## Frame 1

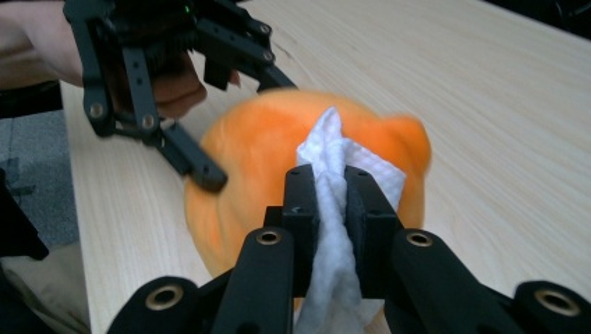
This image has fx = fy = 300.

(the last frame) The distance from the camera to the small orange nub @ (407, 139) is 13.3 centimeters.
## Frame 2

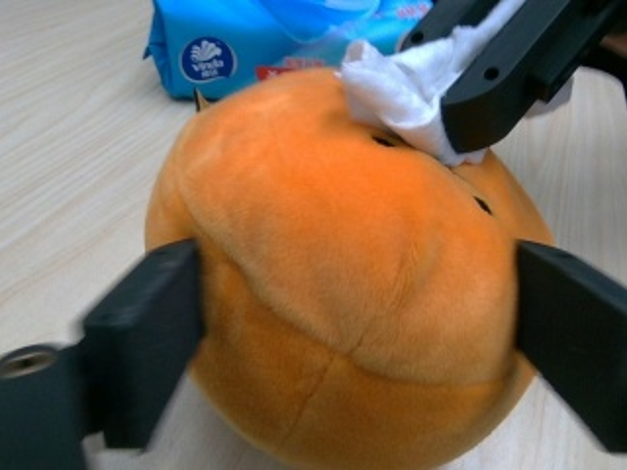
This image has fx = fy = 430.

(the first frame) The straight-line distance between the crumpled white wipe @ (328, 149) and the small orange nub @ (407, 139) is 4.4 centimeters.
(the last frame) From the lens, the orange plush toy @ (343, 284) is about 7.2 centimeters away.
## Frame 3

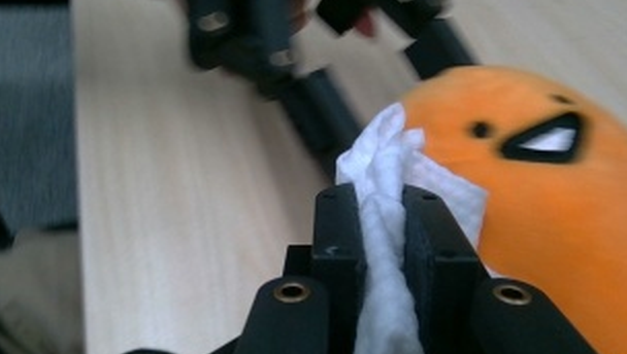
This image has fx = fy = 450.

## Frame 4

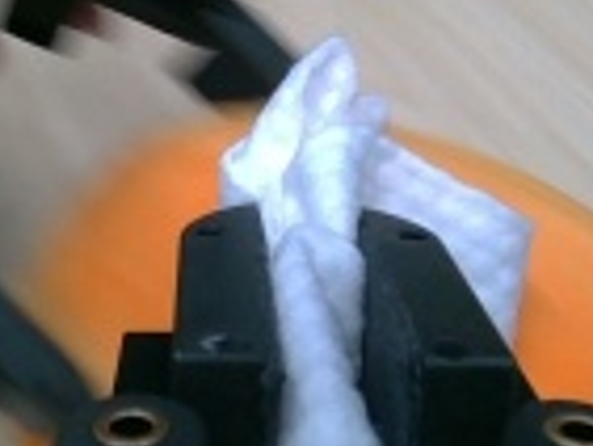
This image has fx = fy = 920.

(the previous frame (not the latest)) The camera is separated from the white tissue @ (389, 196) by 9.7 centimeters.
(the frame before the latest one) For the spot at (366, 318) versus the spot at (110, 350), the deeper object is the spot at (110, 350).
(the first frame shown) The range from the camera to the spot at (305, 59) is 37.9 centimeters.
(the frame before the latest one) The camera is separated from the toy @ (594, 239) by 10.0 centimeters.
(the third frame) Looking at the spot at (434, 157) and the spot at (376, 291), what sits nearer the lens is the spot at (376, 291).
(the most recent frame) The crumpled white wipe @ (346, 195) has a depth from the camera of 10.7 centimeters.
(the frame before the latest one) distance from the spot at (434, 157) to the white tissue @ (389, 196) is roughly 2.3 centimeters
